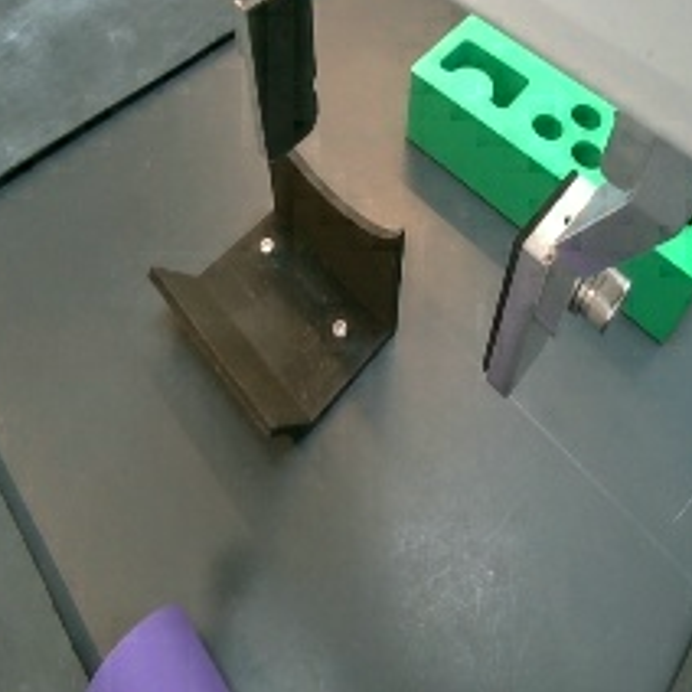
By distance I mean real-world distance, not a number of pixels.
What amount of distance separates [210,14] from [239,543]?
0.370m

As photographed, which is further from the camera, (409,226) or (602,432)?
(409,226)

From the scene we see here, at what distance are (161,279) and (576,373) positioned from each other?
0.268 m

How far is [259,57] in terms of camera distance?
0.466 feet

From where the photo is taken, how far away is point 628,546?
280 millimetres

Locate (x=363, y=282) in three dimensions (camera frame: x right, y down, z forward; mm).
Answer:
(12, -31, 329)

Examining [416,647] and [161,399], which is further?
[161,399]

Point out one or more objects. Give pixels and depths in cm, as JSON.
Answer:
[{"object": "fixture", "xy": [285, 311], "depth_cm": 34.3}, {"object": "board", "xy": [517, 119], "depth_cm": 35.7}]

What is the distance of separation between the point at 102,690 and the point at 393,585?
0.140m

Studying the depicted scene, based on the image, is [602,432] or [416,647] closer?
[416,647]

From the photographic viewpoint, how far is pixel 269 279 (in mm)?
355

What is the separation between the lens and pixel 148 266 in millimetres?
371

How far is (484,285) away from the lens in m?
0.358

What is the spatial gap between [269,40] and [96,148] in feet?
1.129

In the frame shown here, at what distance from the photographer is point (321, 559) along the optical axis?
28.2 cm

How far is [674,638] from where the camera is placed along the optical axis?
0.260 m

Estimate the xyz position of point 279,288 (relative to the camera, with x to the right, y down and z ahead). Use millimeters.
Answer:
(-46, -30, 351)

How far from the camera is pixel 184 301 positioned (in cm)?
31.5
